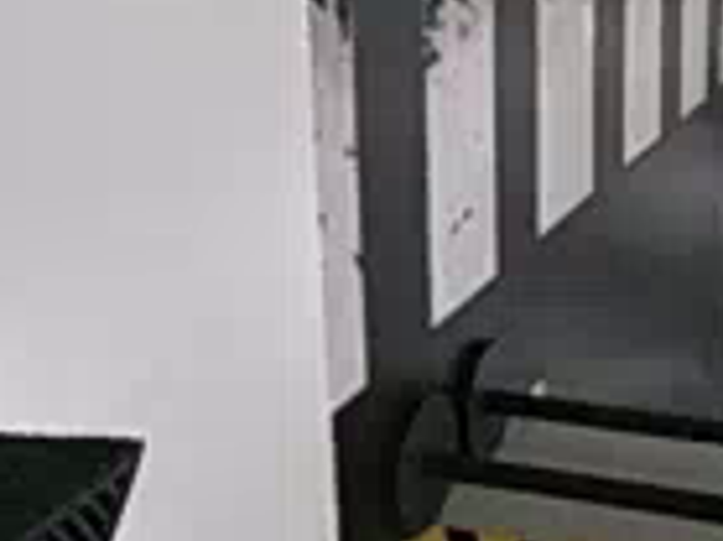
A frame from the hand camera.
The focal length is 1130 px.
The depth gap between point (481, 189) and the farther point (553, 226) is 0.54 metres.
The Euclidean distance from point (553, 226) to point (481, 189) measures 0.61 metres.
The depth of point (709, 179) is 5.63 metres.
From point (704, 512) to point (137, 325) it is 2.03 metres.
